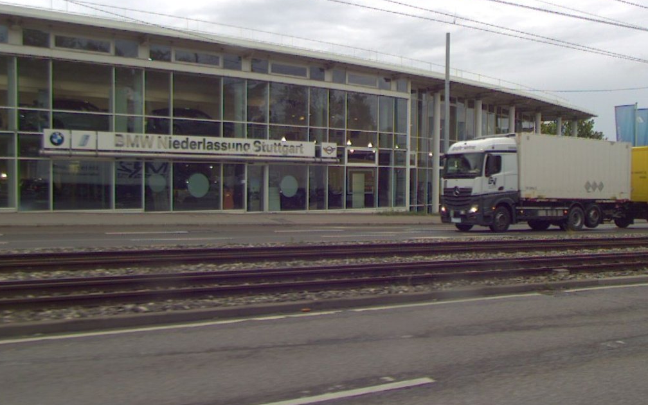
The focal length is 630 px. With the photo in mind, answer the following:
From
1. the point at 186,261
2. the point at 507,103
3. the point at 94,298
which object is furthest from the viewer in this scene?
the point at 507,103

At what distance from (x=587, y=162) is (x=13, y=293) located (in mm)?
25785

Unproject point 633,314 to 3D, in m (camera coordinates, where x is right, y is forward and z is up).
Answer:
(3.92, 7.88, -1.35)

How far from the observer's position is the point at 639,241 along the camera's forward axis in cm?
1844

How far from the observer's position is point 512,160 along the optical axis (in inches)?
1017

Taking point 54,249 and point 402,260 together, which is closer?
point 402,260

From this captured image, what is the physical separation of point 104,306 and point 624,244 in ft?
47.4

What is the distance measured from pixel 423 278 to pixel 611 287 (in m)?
3.05

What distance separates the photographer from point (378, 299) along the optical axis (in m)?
8.82

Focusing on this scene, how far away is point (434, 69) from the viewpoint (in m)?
40.1

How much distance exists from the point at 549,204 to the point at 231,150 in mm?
15189

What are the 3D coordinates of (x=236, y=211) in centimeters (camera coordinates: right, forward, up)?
(-389, 2822, -39)

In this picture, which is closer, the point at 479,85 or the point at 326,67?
the point at 326,67

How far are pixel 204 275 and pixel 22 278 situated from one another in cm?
255

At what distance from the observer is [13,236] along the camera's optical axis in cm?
1611

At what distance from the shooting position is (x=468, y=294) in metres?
9.24

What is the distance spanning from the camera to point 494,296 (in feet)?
30.1

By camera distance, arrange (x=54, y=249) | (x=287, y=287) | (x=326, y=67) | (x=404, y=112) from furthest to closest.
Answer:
(x=404, y=112), (x=326, y=67), (x=54, y=249), (x=287, y=287)

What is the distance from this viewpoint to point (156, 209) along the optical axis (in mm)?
27590

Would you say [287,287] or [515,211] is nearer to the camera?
[287,287]

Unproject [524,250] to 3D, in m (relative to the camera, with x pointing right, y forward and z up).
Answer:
(4.87, 15.24, -1.11)

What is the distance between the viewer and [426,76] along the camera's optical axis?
4155 centimetres

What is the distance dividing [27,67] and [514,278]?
7231 centimetres
